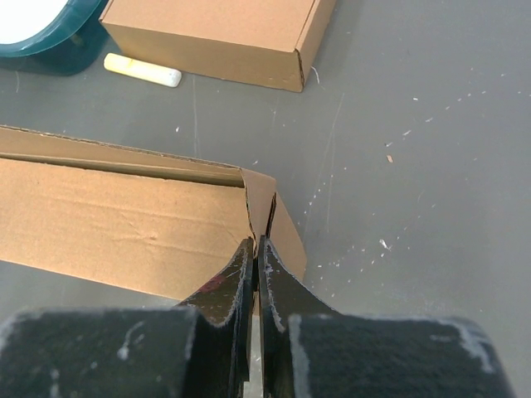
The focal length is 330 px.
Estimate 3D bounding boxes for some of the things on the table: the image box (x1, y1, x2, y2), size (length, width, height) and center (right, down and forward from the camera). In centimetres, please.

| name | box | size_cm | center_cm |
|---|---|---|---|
| yellow white tube | [104, 53, 182, 87] | [11.7, 2.4, 1.7] | [-16.3, -16.8, 43.0] |

